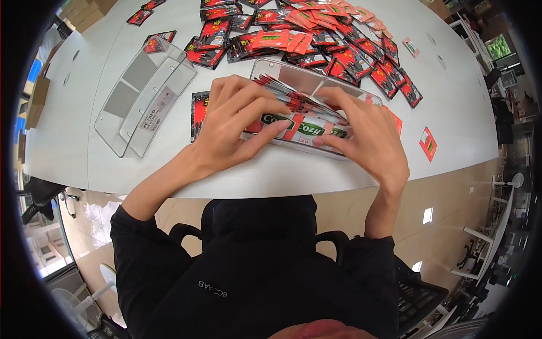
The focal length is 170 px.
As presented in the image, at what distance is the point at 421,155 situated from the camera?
0.343 metres

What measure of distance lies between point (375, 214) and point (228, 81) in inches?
12.50

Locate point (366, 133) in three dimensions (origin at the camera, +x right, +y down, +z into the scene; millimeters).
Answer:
(102, -28, 186)

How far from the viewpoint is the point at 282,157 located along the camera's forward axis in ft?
0.965

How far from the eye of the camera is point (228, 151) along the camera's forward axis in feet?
0.626

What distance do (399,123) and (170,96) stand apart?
477 mm

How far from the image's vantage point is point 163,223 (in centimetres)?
88.1

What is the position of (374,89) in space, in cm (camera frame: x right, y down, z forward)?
(21.3, -15.2, 32.8)

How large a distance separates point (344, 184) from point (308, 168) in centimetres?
7.8

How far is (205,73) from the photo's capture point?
282 millimetres

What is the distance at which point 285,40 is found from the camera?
27.4 centimetres

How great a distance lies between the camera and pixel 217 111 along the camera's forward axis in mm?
170

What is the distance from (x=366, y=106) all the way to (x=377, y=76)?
0.223m

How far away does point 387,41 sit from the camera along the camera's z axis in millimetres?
324

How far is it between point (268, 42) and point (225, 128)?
212 millimetres

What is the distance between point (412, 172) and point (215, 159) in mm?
438

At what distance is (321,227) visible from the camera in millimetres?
1110

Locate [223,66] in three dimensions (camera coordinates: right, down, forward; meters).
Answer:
(-0.109, -0.176, 0.291)
